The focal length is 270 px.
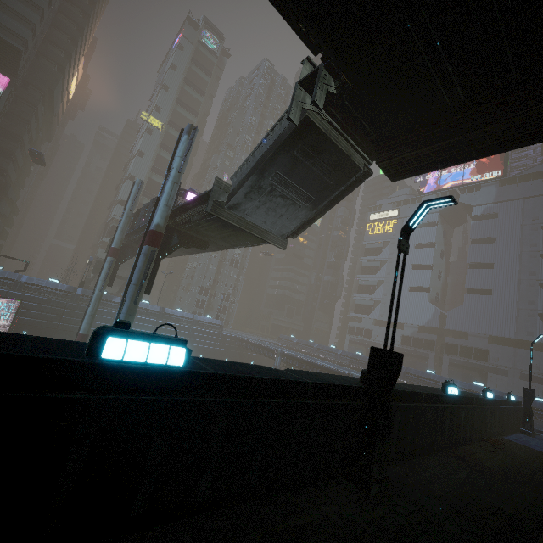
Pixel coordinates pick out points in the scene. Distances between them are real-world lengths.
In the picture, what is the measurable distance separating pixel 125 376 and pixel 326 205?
43.3ft

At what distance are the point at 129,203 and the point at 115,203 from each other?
39.2 meters

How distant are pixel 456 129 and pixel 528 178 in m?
74.1

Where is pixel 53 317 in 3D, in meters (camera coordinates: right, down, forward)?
(-28.49, 6.03, 35.41)

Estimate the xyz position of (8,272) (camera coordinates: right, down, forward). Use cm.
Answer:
(-3248, 16, 3347)

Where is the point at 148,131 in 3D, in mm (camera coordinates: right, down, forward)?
(-28091, -31759, 61781)

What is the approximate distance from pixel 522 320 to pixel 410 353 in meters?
22.6

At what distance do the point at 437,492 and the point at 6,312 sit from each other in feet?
146

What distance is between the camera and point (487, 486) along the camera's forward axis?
7.79m

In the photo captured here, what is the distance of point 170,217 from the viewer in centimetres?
1981

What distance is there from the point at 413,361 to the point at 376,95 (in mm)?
69426

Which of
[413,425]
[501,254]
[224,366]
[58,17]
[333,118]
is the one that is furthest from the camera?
[501,254]

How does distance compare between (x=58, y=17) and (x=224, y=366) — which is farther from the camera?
(x=58, y=17)

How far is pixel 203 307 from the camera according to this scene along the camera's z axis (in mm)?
63906

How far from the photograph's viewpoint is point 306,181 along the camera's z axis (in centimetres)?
1346

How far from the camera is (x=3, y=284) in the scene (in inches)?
1300

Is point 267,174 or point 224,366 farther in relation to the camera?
point 267,174

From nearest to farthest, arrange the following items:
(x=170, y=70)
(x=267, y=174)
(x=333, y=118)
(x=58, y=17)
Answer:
(x=333, y=118), (x=267, y=174), (x=58, y=17), (x=170, y=70)

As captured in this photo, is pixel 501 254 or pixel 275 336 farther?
pixel 275 336

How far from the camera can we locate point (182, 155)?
1845 cm

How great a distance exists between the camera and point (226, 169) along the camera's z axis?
6975 cm

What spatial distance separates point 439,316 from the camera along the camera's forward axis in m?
64.1

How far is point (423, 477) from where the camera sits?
7359mm
